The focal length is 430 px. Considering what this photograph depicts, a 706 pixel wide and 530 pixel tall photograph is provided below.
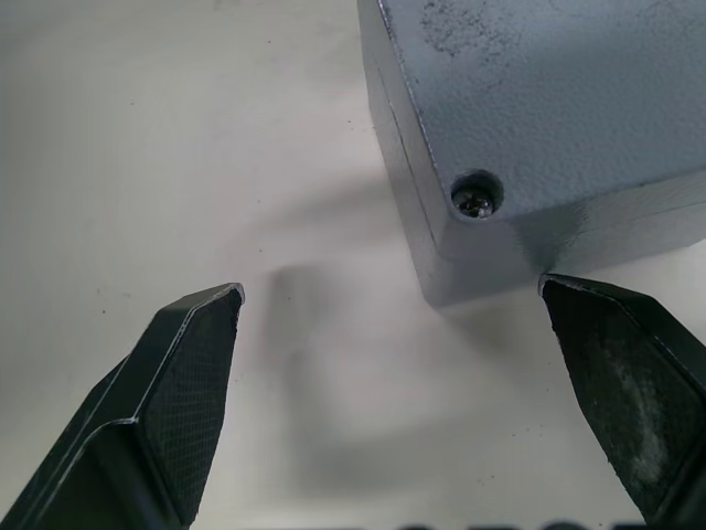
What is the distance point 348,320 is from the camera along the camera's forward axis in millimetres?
112

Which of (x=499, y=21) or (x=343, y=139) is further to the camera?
(x=343, y=139)

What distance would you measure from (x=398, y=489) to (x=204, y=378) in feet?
0.18

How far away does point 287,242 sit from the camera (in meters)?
0.12

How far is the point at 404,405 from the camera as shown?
10.4cm

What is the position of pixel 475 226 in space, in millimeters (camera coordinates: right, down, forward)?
(18, -5, 64)

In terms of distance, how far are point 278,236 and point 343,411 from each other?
0.05 metres

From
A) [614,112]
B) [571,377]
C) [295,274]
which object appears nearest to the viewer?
[614,112]

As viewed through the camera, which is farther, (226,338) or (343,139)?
(343,139)

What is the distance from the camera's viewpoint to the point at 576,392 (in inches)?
3.39

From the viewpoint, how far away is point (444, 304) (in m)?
0.11

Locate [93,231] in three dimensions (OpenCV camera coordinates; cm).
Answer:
(-7.6, -0.8, 12.5)

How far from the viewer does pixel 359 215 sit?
12.0 cm

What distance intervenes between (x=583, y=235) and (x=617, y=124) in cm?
2.3

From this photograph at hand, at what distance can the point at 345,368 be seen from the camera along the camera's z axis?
10.8 centimetres

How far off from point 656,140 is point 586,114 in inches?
0.43

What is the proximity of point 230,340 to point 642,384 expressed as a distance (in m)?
0.08

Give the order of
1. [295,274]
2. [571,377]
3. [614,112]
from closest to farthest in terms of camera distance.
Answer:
1. [614,112]
2. [571,377]
3. [295,274]

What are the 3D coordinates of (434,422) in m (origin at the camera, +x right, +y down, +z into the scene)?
(0.019, 0.039, 0.102)

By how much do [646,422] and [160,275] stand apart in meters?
0.12

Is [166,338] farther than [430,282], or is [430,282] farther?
[430,282]

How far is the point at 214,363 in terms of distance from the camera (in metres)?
0.08

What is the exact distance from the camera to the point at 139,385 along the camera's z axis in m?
0.06
